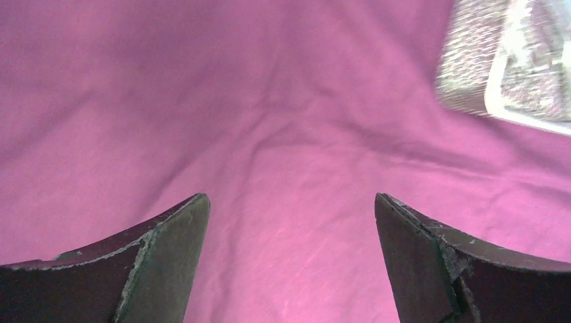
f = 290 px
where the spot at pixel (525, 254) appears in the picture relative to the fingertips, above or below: below
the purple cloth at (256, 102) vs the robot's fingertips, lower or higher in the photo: higher
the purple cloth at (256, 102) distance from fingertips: 120mm
